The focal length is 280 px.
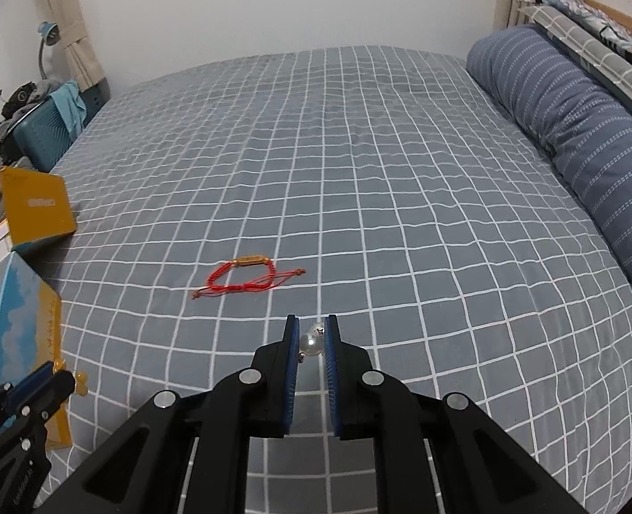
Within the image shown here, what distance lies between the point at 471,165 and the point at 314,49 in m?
0.749

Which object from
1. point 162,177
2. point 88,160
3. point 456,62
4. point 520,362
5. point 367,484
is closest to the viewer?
point 367,484

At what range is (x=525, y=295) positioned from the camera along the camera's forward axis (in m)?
0.241

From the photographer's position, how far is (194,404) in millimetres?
65

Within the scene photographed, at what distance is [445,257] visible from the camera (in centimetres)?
28.5

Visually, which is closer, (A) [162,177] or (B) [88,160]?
(A) [162,177]

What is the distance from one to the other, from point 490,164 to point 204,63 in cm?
102.8

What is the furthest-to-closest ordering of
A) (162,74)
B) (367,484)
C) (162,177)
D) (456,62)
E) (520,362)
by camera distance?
(162,74) → (456,62) → (162,177) → (520,362) → (367,484)

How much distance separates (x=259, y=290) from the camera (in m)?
0.275

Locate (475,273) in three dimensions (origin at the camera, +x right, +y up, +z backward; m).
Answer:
(0.176, -0.018, -0.266)

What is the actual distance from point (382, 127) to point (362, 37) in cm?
57.3

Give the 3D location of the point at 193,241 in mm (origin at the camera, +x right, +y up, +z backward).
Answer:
(-157, 20, -328)

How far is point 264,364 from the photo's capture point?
8.2 cm

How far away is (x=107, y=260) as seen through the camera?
1.027ft

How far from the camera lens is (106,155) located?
0.561m

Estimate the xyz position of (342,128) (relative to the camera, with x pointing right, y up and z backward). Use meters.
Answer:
(0.052, 0.255, -0.502)

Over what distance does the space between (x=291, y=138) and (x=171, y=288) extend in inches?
13.79

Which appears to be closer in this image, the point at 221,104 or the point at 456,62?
the point at 221,104

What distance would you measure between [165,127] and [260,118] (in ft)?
0.946

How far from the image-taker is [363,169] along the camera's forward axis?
412 mm

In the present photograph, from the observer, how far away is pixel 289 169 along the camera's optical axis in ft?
1.375

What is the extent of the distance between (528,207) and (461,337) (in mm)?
276

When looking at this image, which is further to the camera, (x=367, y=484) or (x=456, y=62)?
(x=456, y=62)
